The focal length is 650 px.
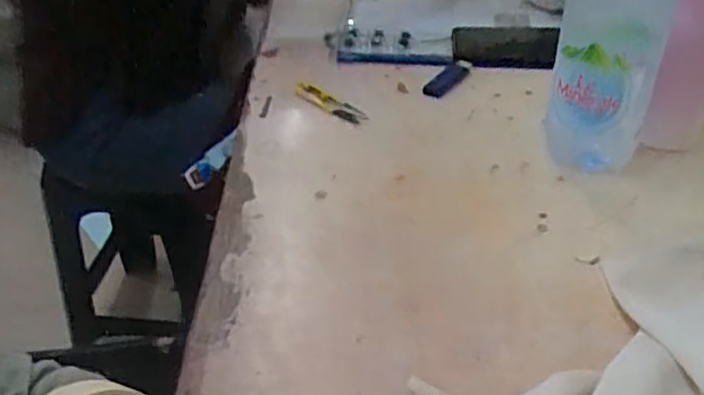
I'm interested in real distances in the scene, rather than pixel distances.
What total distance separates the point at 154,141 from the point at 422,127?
57.1cm

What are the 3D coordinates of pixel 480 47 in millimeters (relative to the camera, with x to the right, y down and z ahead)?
(155, -180, 773)

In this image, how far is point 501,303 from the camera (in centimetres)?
46.0

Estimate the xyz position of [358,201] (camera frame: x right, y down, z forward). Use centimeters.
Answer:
(0.6, 0.4, 57.7)

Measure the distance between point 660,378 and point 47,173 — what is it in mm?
1119

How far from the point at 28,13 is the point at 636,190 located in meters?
1.046

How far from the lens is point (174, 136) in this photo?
3.361 feet

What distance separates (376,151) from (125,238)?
101.9 cm

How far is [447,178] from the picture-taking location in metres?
0.584

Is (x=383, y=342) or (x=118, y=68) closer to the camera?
(x=383, y=342)

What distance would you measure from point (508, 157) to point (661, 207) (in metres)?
0.138

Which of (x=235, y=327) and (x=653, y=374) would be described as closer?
(x=653, y=374)

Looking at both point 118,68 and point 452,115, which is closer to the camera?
point 452,115

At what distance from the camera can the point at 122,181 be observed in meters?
1.116

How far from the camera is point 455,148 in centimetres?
61.0

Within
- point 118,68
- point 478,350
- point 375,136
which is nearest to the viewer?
point 478,350

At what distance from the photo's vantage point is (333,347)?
17.31 inches

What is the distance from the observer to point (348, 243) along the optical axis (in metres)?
0.539

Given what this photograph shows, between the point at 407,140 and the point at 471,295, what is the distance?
0.200 metres

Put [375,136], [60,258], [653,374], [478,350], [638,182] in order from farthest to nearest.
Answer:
[60,258]
[375,136]
[638,182]
[478,350]
[653,374]

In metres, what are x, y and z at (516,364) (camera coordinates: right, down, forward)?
(0.108, 0.110, 0.423)

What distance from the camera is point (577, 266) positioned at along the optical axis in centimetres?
48.4

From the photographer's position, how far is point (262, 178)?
0.610 meters
